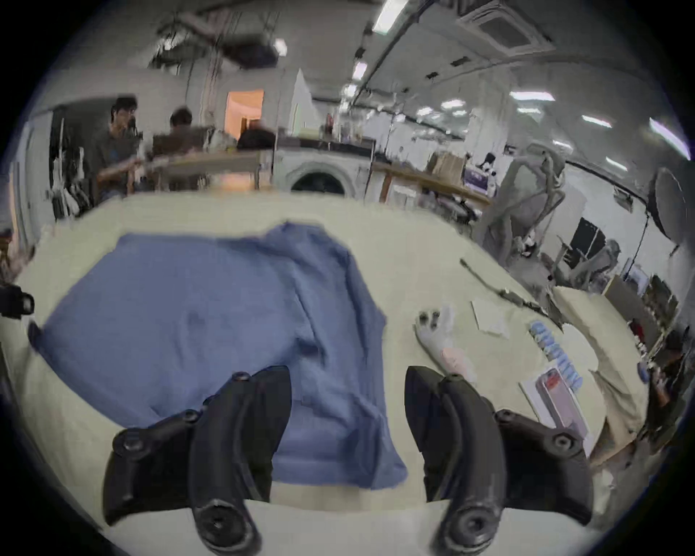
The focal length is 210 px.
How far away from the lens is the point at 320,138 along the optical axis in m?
1.015

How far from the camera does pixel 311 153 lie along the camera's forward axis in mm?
1048

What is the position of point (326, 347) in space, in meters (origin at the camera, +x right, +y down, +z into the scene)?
(-0.025, 0.084, 0.237)

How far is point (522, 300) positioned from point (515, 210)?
65.0 cm

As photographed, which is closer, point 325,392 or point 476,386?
point 325,392

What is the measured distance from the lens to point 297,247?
384mm

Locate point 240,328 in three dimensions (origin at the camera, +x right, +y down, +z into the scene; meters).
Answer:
(-0.141, 0.066, 0.243)

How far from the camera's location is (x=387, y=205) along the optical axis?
37.56 inches

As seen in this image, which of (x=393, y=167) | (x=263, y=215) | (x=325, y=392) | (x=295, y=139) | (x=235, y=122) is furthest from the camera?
(x=235, y=122)

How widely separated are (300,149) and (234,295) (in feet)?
3.540

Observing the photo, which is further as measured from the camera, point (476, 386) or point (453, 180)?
point (453, 180)

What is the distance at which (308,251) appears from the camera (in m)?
0.391

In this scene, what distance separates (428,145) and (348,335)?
8302 millimetres

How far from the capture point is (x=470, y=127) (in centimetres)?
439.2

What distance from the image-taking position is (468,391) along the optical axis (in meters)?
0.068

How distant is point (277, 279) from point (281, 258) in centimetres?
5.4

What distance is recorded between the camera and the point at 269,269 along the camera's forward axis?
0.340 meters

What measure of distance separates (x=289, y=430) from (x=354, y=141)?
4.329 ft

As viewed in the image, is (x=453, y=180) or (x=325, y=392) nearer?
(x=325, y=392)

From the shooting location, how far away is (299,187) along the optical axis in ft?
3.885

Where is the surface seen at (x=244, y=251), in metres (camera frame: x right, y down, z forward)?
(-0.201, -0.052, 0.369)

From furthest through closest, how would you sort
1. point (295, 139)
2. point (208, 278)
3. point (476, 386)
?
point (295, 139)
point (208, 278)
point (476, 386)

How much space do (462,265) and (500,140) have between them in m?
6.846
